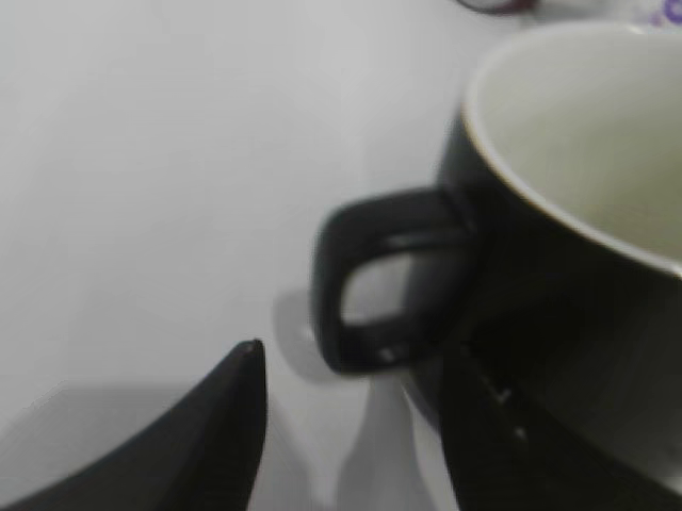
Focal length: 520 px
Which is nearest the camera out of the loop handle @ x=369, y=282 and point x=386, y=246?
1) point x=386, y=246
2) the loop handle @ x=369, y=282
1) point x=386, y=246
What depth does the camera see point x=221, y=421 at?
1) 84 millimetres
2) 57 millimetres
1) 84 millimetres
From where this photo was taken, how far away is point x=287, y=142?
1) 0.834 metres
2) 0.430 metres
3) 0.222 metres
3) 0.222 metres
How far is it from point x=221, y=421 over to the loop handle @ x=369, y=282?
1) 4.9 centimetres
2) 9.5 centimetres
2) 9.5 centimetres
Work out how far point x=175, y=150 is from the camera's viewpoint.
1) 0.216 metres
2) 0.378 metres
1) 0.216 metres
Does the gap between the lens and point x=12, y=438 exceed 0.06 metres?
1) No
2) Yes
2) Yes
